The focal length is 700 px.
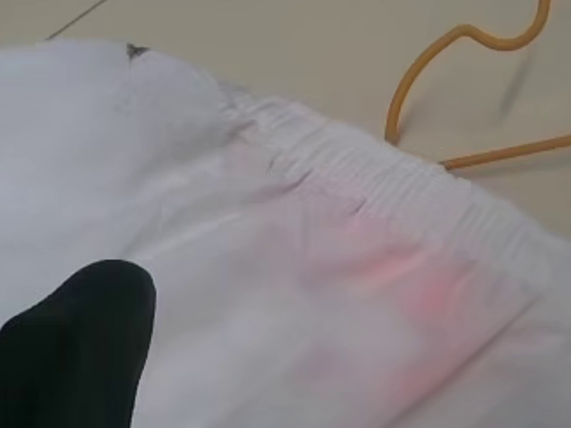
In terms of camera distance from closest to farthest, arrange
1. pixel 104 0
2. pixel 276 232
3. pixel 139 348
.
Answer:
1. pixel 139 348
2. pixel 276 232
3. pixel 104 0

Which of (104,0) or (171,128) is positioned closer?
(171,128)

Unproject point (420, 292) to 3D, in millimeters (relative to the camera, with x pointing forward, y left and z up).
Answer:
(218, -43, -25)

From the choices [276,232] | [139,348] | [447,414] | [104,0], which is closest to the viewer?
[139,348]

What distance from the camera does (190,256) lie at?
23.6 centimetres

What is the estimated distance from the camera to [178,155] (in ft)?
0.908

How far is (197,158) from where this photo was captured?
0.275m

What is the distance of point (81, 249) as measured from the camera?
0.244 metres

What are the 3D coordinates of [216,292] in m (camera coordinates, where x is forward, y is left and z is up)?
(0.224, 0.022, -0.025)

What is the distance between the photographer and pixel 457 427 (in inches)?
7.26

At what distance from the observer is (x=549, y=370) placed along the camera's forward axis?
0.639 feet

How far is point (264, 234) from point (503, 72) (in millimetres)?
148

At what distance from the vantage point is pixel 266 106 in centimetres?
28.0

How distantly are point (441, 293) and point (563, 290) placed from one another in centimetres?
3.9

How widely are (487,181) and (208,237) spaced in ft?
0.359

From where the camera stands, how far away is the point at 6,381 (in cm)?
6.9

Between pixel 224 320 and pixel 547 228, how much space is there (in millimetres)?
118

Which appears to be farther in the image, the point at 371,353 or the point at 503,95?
the point at 503,95

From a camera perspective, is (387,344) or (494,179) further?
(494,179)

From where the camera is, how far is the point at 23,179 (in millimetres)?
278

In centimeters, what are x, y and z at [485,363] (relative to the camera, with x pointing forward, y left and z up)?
(19.9, -5.9, -4.4)

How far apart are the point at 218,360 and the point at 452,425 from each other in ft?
0.228

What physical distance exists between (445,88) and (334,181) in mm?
93
